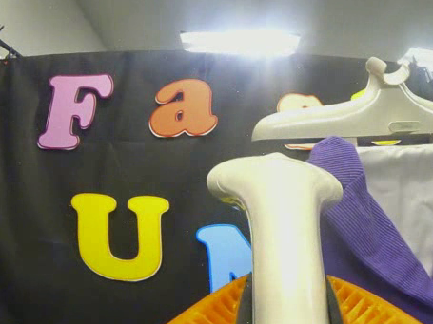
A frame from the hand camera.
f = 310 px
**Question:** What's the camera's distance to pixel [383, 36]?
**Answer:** Pixel [383, 36] has a depth from the camera of 107.7 inches.

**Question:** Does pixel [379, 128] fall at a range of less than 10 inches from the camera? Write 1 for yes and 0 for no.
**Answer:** 0

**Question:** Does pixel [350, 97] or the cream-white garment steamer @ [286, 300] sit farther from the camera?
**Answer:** Of the two, pixel [350, 97] and the cream-white garment steamer @ [286, 300], the farther is pixel [350, 97].

